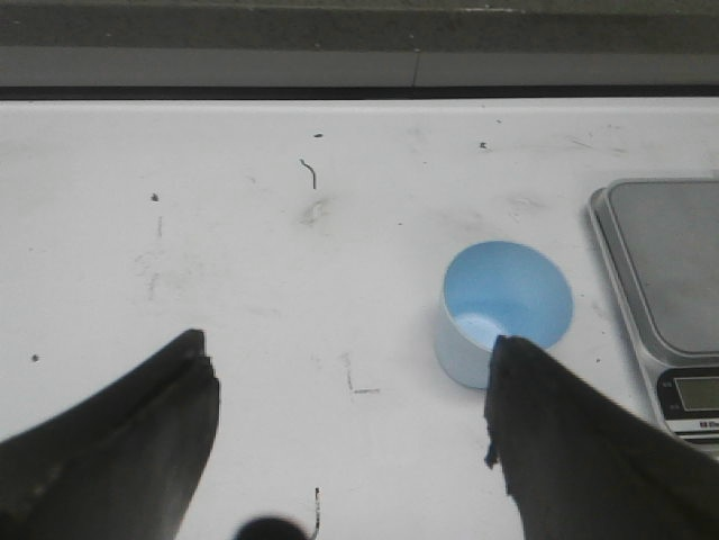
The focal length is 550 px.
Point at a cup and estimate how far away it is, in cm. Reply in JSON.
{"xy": [502, 289], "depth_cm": 36.8}
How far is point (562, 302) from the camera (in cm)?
32.6
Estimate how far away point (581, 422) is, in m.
0.082
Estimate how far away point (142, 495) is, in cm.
8.3
